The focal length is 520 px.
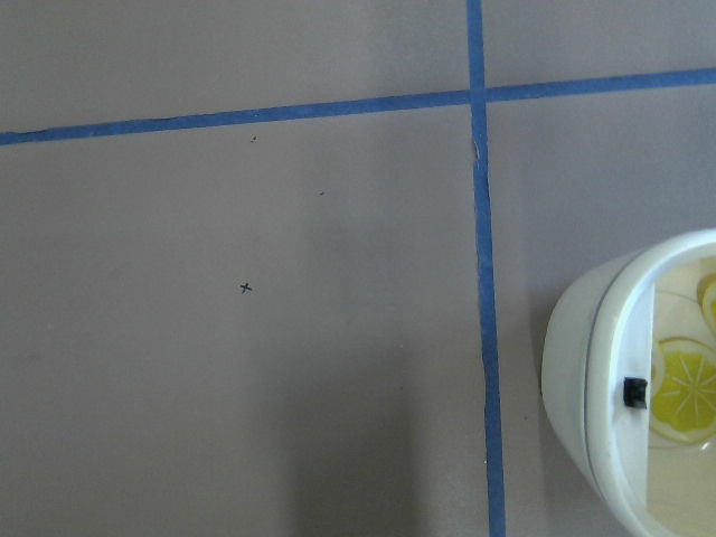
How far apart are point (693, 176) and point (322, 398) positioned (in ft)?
0.927

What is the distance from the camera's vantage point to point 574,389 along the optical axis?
8.72 inches

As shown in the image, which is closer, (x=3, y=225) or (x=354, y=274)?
(x=354, y=274)

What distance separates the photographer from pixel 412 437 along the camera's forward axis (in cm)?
34.4

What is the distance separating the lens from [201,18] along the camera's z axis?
38.8 cm

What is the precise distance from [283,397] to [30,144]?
0.912 feet

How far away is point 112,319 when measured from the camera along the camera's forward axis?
0.380m

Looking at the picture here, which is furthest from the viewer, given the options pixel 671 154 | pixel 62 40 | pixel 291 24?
pixel 62 40

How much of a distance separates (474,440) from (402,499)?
0.205 ft

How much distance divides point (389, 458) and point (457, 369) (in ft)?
0.243

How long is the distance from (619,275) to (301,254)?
21.2 centimetres

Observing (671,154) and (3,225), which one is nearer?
(671,154)

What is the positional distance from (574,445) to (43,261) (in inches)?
15.04

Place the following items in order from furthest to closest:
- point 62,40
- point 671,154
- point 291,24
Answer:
point 62,40 > point 291,24 > point 671,154

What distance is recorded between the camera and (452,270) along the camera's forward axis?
0.348m

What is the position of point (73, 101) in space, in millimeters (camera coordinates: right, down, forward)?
(-221, -128, 398)

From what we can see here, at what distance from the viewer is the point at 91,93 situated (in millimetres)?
397

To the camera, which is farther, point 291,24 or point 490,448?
point 291,24

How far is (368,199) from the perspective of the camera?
359 mm

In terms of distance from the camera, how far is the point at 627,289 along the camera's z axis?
0.204 metres

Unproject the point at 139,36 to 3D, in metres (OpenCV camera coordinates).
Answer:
(-0.168, -0.176, 0.394)

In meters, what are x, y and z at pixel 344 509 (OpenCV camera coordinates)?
(-0.010, 0.163, 0.347)

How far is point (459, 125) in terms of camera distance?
1.162 feet
